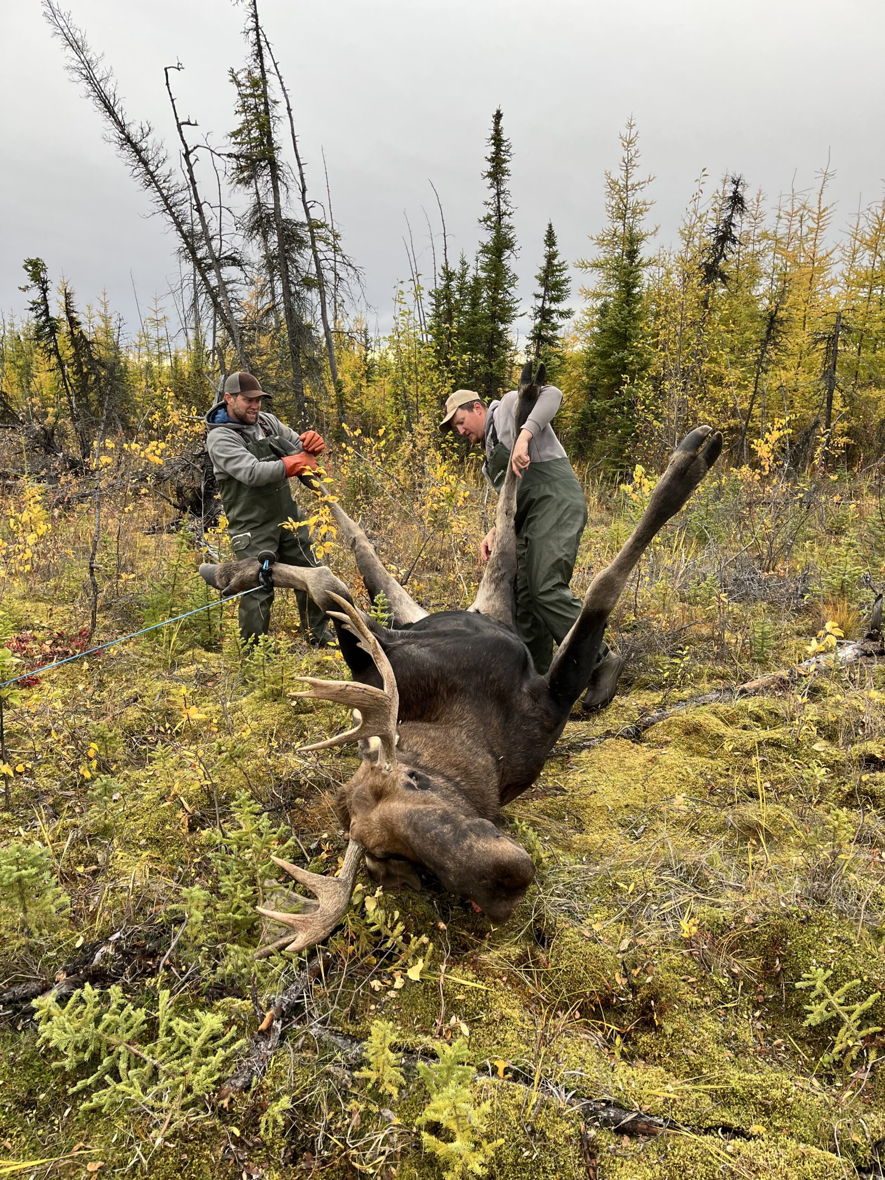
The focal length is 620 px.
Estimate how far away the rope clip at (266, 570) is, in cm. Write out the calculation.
Endpoints: (266, 550), (266, 589)
True size ≈ 21.5 cm
Size in pixels = 589 - 550 = 39 px
Distance = focal length · true size / size in pixels = 620 · 21.5 / 39 = 341.8 cm
